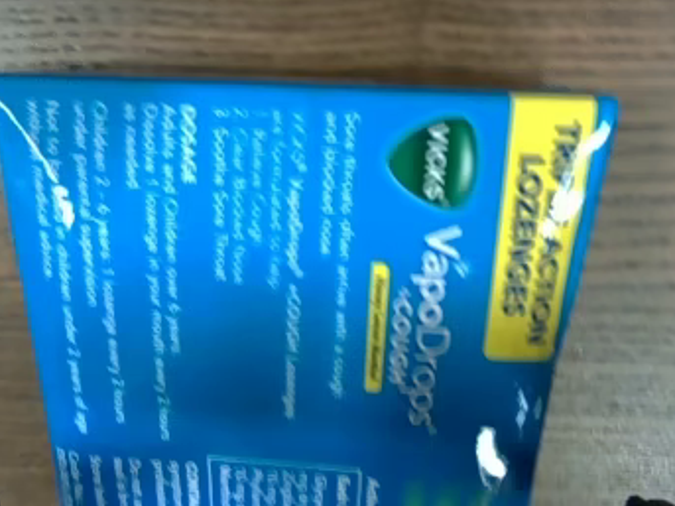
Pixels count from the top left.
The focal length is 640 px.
Q: how far pixel (158, 274) from pixel (22, 487)
Report lengths in cm. Format: JSON
A: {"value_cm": 8.5}
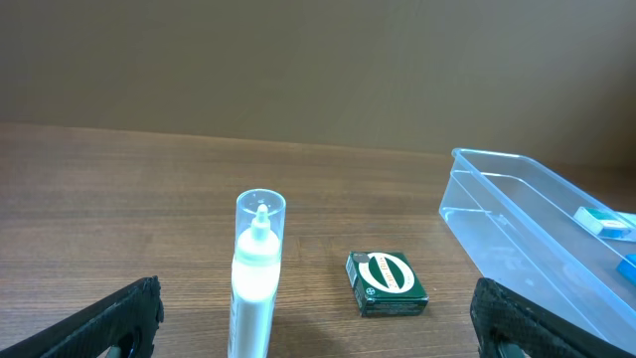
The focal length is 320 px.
Q: how far pixel (458, 307) from pixel (98, 113)
Report lengths in cm. Format: JSON
A: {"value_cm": 61.3}
